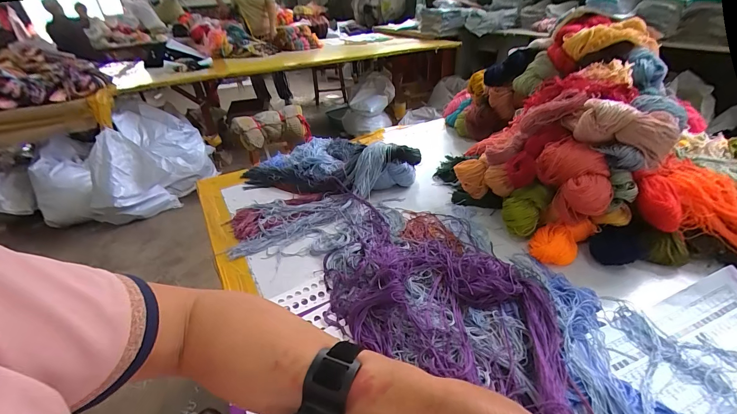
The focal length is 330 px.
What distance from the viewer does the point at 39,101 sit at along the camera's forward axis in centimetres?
177.4

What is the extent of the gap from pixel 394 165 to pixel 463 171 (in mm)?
145

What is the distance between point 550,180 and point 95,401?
0.604 metres

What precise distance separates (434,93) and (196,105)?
1.790 metres

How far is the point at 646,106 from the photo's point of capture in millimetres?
503

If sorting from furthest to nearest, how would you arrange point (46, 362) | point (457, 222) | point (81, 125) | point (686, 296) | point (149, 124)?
point (149, 124), point (81, 125), point (457, 222), point (686, 296), point (46, 362)

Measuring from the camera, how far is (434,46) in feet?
7.807

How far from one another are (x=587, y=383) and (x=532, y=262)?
20.5 cm

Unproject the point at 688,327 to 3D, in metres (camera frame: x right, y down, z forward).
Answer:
(0.412, 0.155, 0.420)

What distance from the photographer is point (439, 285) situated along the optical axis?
471mm

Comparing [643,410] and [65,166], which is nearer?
[643,410]

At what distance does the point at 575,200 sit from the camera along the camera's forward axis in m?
0.496

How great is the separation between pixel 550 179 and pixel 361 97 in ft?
7.116

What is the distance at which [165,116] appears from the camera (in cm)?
219.0

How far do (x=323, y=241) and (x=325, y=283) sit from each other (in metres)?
0.105

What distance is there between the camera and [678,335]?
1.343 ft

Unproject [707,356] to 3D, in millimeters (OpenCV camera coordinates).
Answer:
(398, 176, 384)

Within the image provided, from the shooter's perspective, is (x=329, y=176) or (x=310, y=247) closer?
(x=310, y=247)

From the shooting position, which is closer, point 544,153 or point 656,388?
point 656,388

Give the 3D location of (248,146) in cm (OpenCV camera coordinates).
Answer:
(-68.8, -34.9, 187.4)

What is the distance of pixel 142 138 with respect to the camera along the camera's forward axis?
212.5 cm

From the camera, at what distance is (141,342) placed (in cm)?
22.9

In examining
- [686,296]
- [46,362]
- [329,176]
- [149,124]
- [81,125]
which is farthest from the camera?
[149,124]
